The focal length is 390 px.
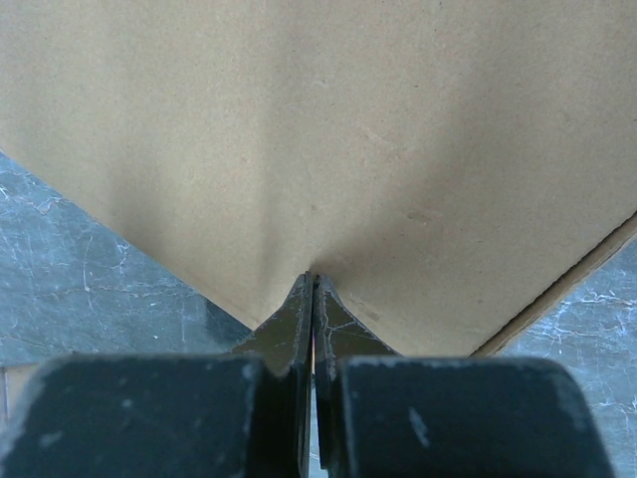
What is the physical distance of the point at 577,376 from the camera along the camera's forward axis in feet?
0.645

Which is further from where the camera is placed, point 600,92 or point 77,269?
point 77,269

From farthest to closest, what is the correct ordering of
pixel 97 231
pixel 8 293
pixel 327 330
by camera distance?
1. pixel 8 293
2. pixel 97 231
3. pixel 327 330

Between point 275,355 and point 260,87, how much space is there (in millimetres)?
93

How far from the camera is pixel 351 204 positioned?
0.450 ft

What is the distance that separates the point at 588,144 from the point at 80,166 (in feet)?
0.618

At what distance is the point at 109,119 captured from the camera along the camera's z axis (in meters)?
0.151

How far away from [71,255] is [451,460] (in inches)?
11.78

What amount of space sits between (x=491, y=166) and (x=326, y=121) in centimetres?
5.4

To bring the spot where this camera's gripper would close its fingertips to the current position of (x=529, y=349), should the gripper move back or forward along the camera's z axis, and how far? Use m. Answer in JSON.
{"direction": "forward", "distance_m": 0.049}

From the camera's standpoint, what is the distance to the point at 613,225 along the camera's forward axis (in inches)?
4.65

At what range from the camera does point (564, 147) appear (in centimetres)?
11.4

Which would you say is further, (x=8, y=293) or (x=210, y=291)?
(x=8, y=293)

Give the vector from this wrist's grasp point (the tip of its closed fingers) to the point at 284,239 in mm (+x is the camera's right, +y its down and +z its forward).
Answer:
(-11, -17, 0)

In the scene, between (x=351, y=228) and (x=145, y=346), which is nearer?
(x=351, y=228)

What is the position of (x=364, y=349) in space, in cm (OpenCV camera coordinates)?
(1.0, 2.2, 8.0)

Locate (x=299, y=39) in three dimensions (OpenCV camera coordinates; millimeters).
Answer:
(-6, -64, 123)

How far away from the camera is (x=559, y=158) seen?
0.116 metres

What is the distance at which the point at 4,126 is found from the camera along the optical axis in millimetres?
168

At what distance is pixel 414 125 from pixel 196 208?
8.9 centimetres

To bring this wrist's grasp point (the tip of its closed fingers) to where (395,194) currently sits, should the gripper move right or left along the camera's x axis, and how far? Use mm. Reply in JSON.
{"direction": "right", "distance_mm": 28}

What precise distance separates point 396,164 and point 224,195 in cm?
6.6

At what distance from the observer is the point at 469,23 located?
0.110m

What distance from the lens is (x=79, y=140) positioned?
15.9cm

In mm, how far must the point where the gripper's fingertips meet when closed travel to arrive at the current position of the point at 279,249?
19

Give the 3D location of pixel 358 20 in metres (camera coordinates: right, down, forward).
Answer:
(0.012, -0.066, 0.117)

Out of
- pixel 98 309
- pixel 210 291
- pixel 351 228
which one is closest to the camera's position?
pixel 351 228
